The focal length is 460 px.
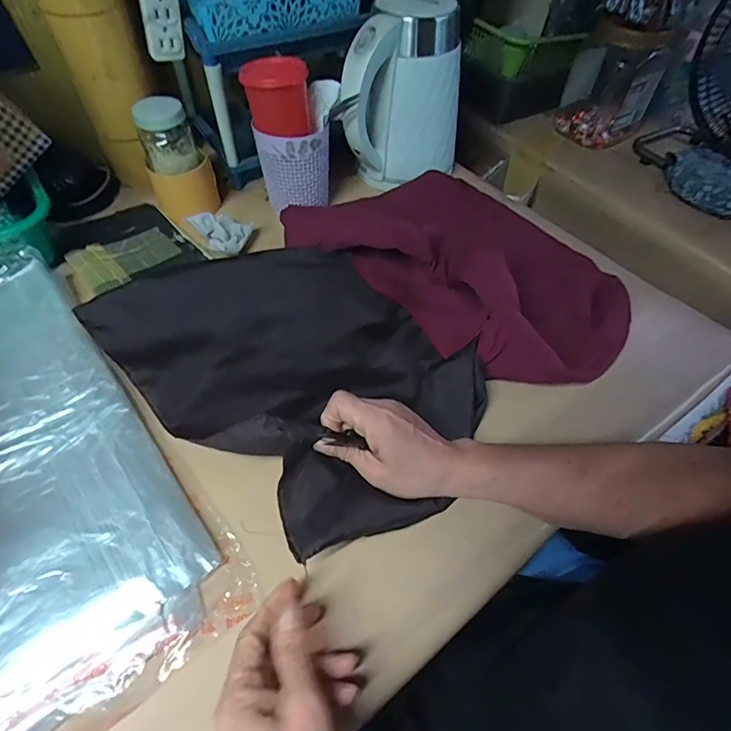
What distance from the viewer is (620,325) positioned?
0.47m

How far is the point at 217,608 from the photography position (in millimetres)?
346

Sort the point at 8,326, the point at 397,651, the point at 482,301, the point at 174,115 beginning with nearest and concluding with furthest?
the point at 397,651 → the point at 482,301 → the point at 8,326 → the point at 174,115

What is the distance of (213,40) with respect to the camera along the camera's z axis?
56.1 centimetres

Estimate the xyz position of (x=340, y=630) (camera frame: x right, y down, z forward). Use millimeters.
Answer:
(-19, 198, 345)

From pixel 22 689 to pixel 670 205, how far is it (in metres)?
0.95

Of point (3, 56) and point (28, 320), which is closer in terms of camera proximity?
point (28, 320)

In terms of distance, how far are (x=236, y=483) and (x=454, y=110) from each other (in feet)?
1.88

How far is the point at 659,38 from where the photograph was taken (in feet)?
2.38

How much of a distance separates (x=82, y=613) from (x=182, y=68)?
72.4cm

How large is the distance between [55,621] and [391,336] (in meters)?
0.36

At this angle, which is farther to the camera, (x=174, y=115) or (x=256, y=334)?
(x=174, y=115)

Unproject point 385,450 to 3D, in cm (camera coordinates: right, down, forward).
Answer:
(1.5, 6.7, 36.2)

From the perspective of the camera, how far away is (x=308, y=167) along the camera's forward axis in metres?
0.59

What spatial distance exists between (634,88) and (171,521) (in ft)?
3.01

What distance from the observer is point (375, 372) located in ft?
1.51

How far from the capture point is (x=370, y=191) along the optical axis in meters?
0.74

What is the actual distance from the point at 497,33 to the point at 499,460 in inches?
30.18

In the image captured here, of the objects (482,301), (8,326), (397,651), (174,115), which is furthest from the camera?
(174,115)

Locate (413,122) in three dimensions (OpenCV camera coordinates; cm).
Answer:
(6.6, -33.1, 62.8)

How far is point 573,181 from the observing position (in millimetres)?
761

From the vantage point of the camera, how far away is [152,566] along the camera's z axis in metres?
0.35

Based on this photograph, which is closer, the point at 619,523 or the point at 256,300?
the point at 619,523
